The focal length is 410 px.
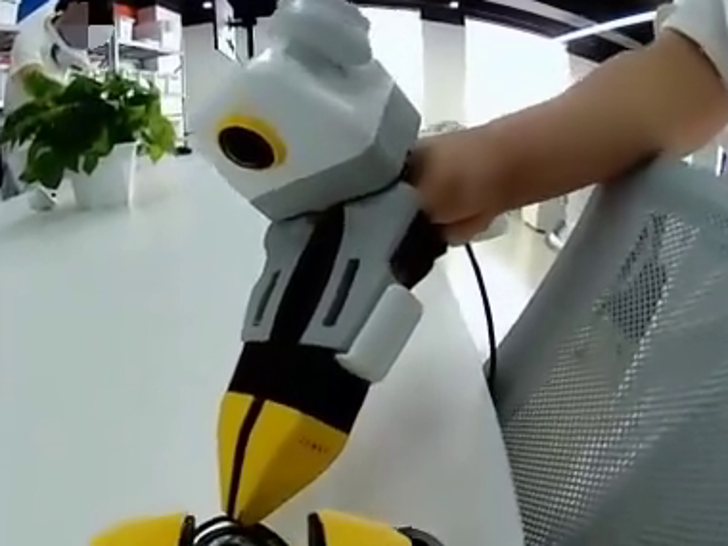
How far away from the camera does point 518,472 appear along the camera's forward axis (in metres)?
0.214

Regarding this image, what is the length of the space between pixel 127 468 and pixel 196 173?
1.039 m

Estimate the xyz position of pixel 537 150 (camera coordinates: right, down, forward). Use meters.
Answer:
(0.099, -0.069, 0.205)

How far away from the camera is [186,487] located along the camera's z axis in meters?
0.158

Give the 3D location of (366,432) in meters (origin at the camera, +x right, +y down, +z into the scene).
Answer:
(0.004, 0.087, 0.213)

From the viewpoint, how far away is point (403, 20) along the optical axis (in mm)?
4883

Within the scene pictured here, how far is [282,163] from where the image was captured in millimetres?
145

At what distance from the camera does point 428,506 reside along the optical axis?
0.554ft

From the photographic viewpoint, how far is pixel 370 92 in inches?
5.50

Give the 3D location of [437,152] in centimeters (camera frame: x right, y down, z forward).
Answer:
(3.7, -5.7, 18.6)

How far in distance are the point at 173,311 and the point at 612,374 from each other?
0.328 meters

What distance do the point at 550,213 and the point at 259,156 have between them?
14.349ft

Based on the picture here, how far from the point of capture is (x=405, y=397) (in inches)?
9.65

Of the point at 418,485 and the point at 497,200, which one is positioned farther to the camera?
the point at 497,200

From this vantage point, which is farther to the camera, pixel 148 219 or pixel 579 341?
pixel 148 219

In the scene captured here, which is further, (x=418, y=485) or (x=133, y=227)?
(x=133, y=227)

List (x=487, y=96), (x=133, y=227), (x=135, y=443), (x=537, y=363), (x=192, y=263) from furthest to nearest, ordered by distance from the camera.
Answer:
1. (x=487, y=96)
2. (x=133, y=227)
3. (x=192, y=263)
4. (x=537, y=363)
5. (x=135, y=443)

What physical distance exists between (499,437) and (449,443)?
1.34 inches

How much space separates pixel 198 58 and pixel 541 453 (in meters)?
6.064

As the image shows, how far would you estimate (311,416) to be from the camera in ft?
0.404

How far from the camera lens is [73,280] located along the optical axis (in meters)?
0.359

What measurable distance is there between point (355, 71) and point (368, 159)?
0.035 m

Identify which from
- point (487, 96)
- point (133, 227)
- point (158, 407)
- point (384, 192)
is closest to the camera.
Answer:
point (384, 192)
